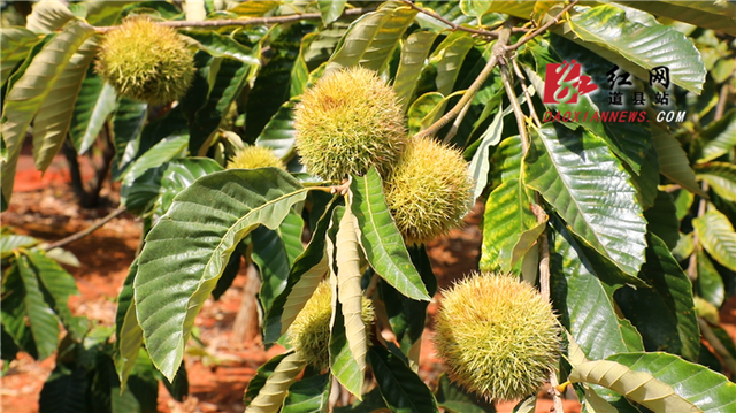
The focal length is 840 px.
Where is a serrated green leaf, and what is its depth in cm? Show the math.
Pixel: (204, 251)
Opposite edges: (144, 334), (261, 168)
Size in the image = sqrt((261 - 144)^2 + (334 - 168)^2) = 203 px
Actual size ≈ 10.9 cm
Distance = focal length * actual size / size in the image = 840 * 10.9 / 203 = 45.1 cm
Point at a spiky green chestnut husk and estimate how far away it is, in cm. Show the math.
Pixel: (497, 336)
Opposite edges: (452, 288), (542, 383)
Size in the image = sqrt((542 - 452)^2 + (383 - 288)^2) = 131 px
Actual size ≈ 7.1 cm
Distance = focal length * actual size / size in the image = 840 * 7.1 / 131 = 45.5 cm
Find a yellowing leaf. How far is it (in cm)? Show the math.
Pixel: (351, 287)
Opposite edges: (345, 208), (361, 371)
Size in the image = sqrt((361 - 345)^2 + (371 - 208)^2) = 164 px
Actual size ≈ 8.3 cm
Distance = focal length * actual size / size in the image = 840 * 8.3 / 164 = 42.5 cm
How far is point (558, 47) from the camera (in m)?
0.57
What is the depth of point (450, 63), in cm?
58.5
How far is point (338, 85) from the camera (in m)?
0.48
